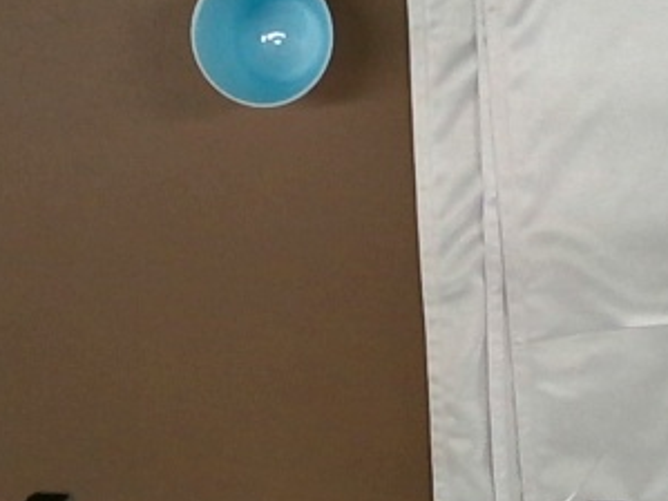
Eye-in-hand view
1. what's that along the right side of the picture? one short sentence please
it's a smooth white or light grey fabric with stitched edges.
2. Say the depth of pixel (x=628, y=209). Answer in centimeters. No need to be exact.
55 centimeters.
3. Distance of pixel (x=146, y=470) from the lens in centimeters? No need to be exact.
61 centimeters.
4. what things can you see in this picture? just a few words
blue cup, white fabric, brown surface, bit of something black
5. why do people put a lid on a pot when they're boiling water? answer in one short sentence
a lid keeps the heat in so the water boils faster.
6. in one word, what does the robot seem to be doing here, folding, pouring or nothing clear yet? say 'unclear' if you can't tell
unclear
7. How far back from the lens is the blue cup at (x=264, y=39) in centimeters? No need to be exact.
54 centimeters.
